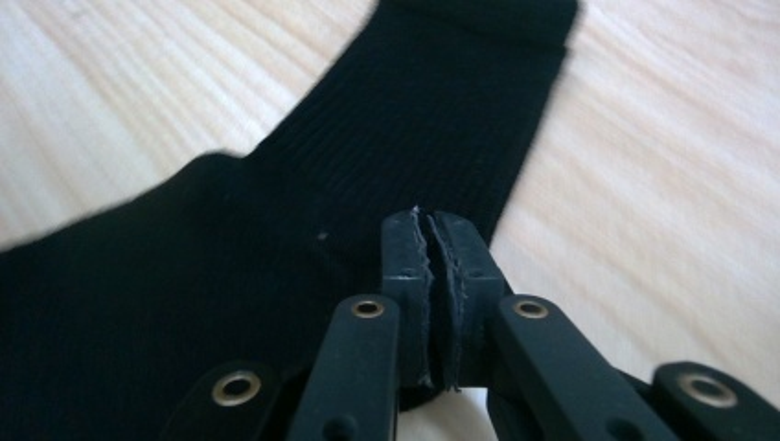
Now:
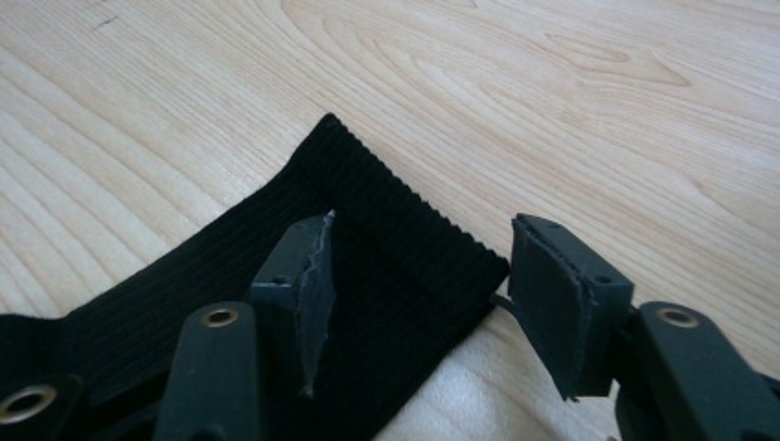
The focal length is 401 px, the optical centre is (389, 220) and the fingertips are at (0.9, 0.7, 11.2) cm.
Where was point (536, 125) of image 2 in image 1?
[699, 72]
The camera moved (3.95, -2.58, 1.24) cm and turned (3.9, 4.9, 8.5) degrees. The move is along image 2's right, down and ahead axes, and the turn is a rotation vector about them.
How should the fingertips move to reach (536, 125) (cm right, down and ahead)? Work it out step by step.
Same point in image 1: (699, 72)
Lens distortion: small
With the camera's turn undone = (699, 72) rotated by (-3.9, -4.9, -8.5) degrees = (620, 72)
Shift in x = 620 - 536 = 84 px
Pixels from centre = 620 - 389 = 231 px
Depth = (focal length · move right - pixels from centre · move ahead) / shift = (401 · 3.95 - 231 · 1.24) / 84 = (1583.95 - 286.44) / 84 = 1297.51 / 84 = 15.4 cm
Right of the camera = (x - centre x) · depth / focal length = (536 - 389) · 15.4 / 401 = 5.6 cm
Down from the camera = (y - centre y) · depth / focal length = (125 - 220) · 15.4 / 401 = -3.6 cm
Offset = (right, down, depth) - fingertips = (5.6, -3.6, 15.4) - (0.9, 0.7, 11.2) = (4.7, -4.3, 4.2) cm
If I closed now, would that point be between the fingertips? no
